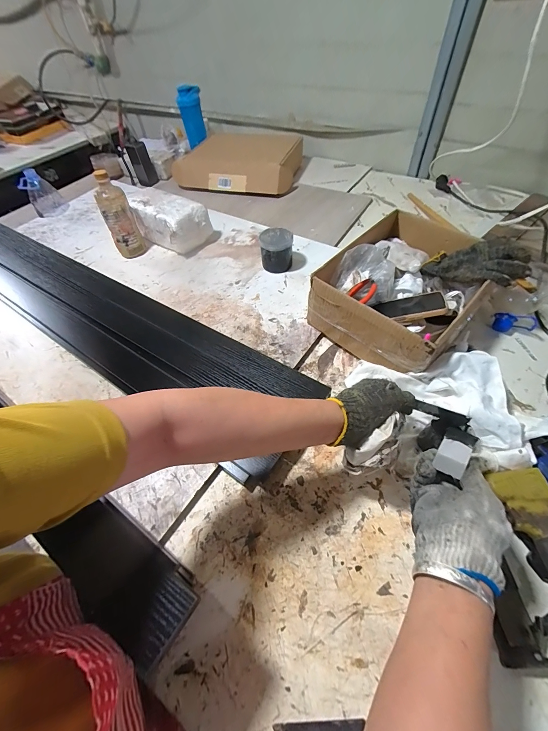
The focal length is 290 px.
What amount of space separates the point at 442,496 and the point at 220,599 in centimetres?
29.6

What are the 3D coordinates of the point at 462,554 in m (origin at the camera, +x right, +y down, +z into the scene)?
(0.166, 0.167, 0.260)

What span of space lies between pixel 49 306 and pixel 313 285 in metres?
0.639

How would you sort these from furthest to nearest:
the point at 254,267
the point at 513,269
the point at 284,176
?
the point at 284,176 → the point at 254,267 → the point at 513,269

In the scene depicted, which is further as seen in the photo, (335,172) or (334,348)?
(335,172)

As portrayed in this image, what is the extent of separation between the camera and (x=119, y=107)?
6.234 feet

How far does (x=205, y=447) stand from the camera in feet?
0.939

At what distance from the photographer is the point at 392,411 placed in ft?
1.220

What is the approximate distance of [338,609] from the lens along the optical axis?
0.358 m

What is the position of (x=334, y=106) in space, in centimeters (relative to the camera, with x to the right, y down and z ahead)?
(21.9, -93.3, 106.2)

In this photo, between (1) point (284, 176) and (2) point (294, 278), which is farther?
(1) point (284, 176)

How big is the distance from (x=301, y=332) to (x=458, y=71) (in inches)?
34.62

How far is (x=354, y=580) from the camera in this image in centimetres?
37.3

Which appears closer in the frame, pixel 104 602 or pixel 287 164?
pixel 104 602

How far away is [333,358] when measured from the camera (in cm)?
59.6

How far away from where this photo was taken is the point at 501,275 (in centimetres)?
51.8

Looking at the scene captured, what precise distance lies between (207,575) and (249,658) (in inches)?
3.80

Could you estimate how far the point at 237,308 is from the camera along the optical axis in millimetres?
686

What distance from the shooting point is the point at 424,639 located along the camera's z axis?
23.2 centimetres

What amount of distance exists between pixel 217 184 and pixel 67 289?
0.633 meters

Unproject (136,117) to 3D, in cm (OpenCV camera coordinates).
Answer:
(-87.4, -157.8, 187.3)

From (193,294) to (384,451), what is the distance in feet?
1.864

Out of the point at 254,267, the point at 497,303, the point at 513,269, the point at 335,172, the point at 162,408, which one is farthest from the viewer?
the point at 335,172
